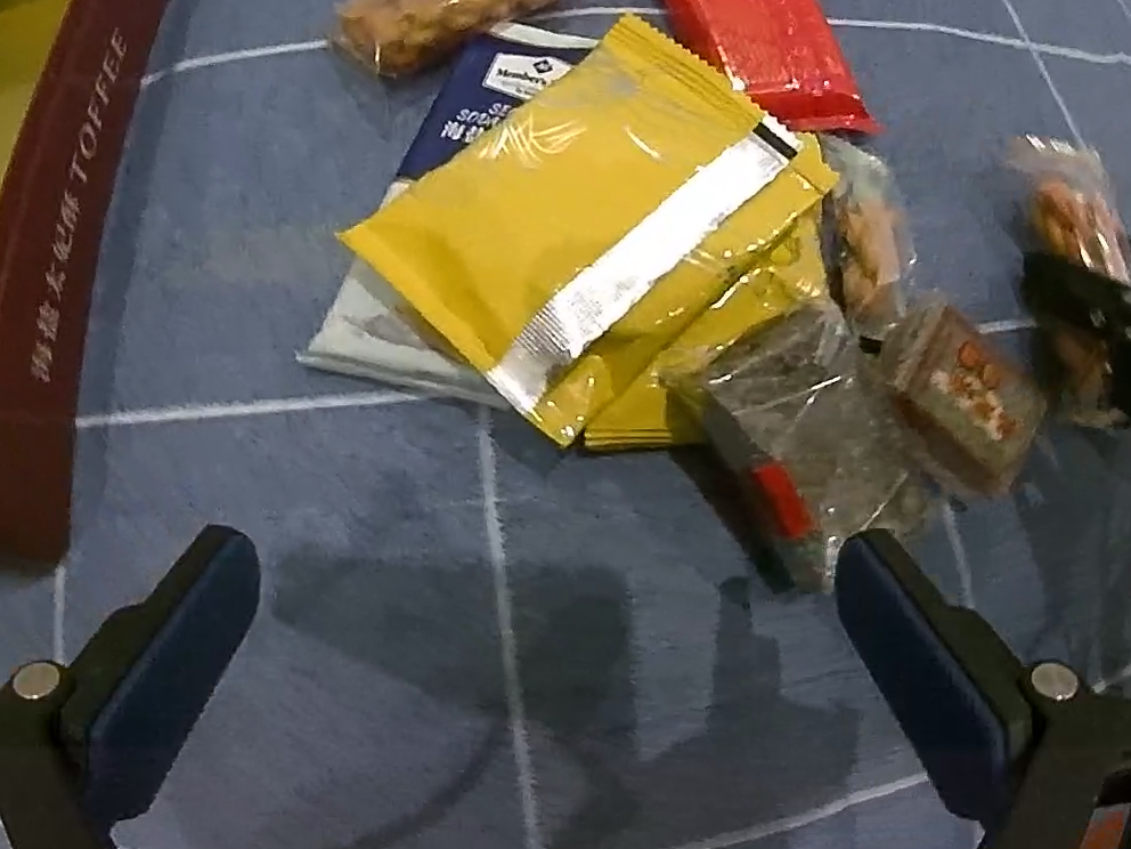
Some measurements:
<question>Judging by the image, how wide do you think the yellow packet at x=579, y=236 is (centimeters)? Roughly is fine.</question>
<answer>Roughly 6 centimeters</answer>
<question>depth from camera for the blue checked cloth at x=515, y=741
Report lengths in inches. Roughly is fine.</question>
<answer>Roughly 6 inches</answer>
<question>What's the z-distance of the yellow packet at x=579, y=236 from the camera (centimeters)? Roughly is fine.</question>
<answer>Roughly 15 centimeters</answer>
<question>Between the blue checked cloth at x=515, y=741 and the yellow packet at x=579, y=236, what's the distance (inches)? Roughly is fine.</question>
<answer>Roughly 5 inches</answer>
